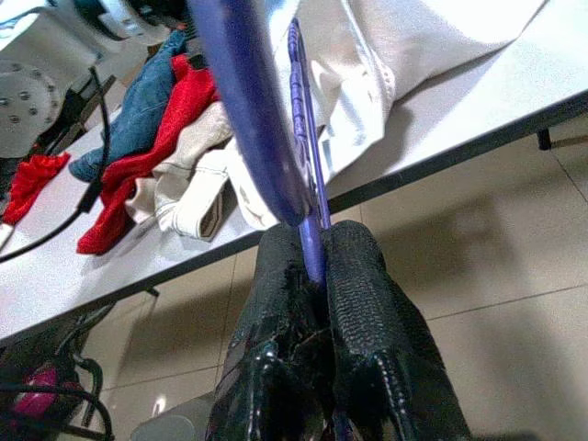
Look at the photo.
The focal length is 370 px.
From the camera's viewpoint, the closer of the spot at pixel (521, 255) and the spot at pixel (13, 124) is the spot at pixel (13, 124).
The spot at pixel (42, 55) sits 23.1 centimeters from the camera.
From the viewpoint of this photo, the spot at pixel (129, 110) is 42.9 centimeters away.
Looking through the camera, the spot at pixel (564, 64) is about 22.7 centimeters away.
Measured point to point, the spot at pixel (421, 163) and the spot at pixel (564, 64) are 10.4 centimeters apart.
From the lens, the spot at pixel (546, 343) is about 75.1 centimeters away.
